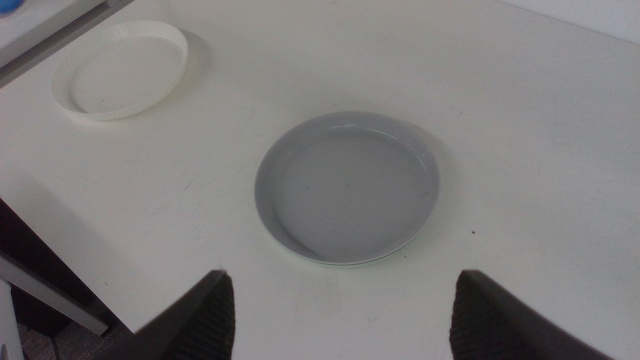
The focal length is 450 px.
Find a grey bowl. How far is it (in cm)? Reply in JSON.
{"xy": [347, 180], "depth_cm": 45.6}
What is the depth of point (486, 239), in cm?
40.5
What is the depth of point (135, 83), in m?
0.60
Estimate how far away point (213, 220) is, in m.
0.46
